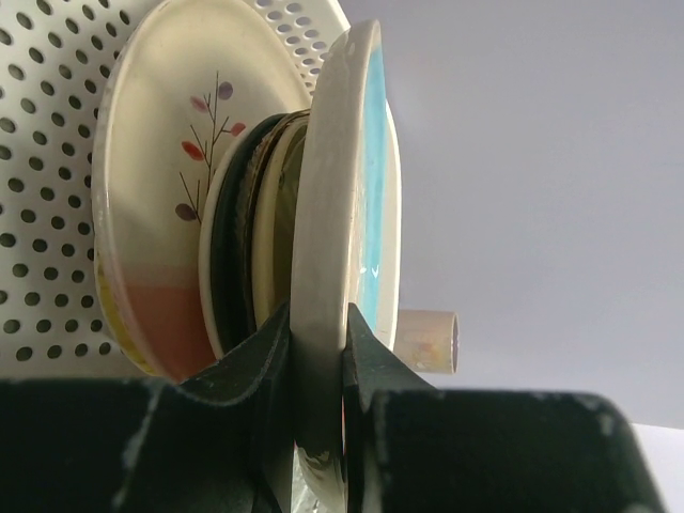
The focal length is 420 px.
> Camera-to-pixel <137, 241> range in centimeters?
14.7
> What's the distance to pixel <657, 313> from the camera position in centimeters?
52.7
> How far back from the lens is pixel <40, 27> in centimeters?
16.7
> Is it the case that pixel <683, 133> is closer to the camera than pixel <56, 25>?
Nope.
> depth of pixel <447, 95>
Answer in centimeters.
33.3
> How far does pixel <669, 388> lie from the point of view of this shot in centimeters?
71.3
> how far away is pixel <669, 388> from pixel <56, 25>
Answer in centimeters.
93.0
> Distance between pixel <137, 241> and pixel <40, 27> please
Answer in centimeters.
10.2
